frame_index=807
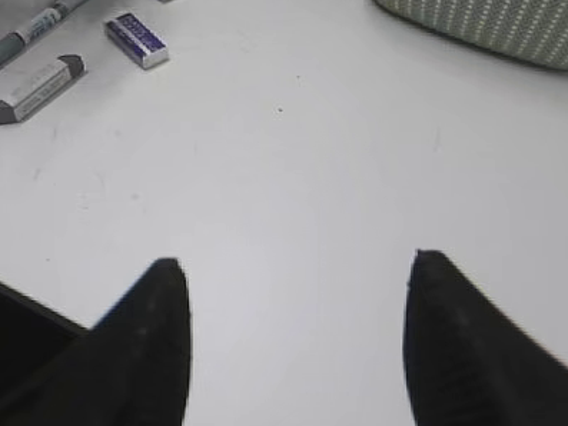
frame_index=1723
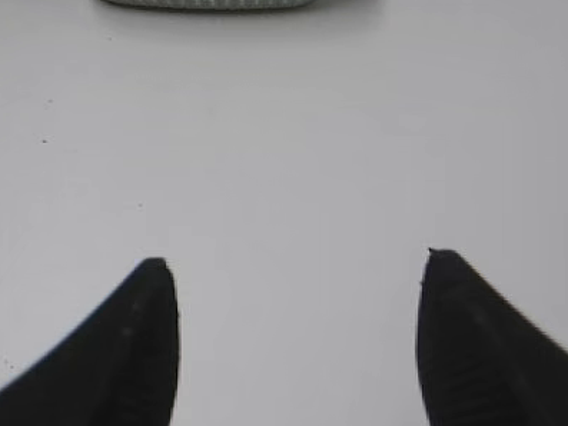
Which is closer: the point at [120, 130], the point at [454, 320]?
Comparing the point at [120, 130] and the point at [454, 320], the smaller distance from the camera belongs to the point at [454, 320].
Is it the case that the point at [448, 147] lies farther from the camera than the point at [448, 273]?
yes
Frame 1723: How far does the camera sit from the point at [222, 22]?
From the look of it, the point at [222, 22] is 49.2 centimeters from the camera.
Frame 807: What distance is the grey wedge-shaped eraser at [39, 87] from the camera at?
The camera is separated from the grey wedge-shaped eraser at [39, 87] by 42.9 centimeters.
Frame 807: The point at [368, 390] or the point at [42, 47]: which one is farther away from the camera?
Of the two, the point at [368, 390] and the point at [42, 47], the farther is the point at [42, 47].
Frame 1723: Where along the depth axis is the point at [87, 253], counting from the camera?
From where the picture was taken, the point at [87, 253] is about 38.6 centimeters away.
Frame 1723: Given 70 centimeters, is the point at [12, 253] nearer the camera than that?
yes
